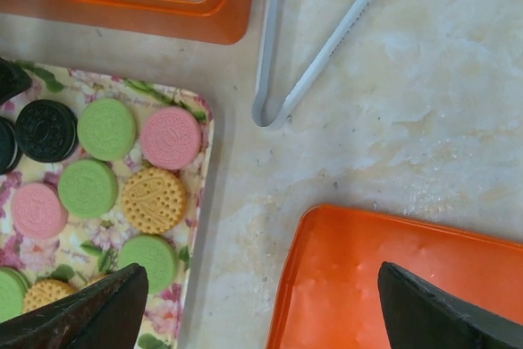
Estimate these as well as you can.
When the gripper slides sideways to push the pink cookie near (x=171, y=133), which side of the gripper trails, left or right, from the camera's view? Answer: right
To close the sideways distance to the pink cookie near (x=171, y=133), should the arm shift right or left as seen by the wrist camera? Answer: left
For a person standing where the camera is and facing the same way, which hand, right or left, is farther from the black cookie near (x=45, y=125)? Answer: right
